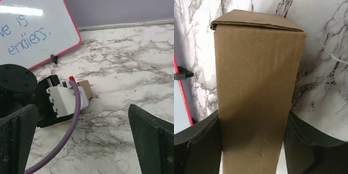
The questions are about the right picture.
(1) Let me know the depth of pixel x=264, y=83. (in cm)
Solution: 9.8 cm
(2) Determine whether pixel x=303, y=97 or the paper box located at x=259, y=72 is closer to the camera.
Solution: The paper box located at x=259, y=72
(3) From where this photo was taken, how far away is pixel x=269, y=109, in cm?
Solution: 10.7 cm
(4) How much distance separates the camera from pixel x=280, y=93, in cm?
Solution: 10.1 cm
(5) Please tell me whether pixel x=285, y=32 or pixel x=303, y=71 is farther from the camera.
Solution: Pixel x=303, y=71
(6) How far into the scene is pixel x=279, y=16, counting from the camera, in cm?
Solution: 15.2 cm
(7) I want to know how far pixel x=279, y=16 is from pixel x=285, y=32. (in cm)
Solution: 7.8 cm
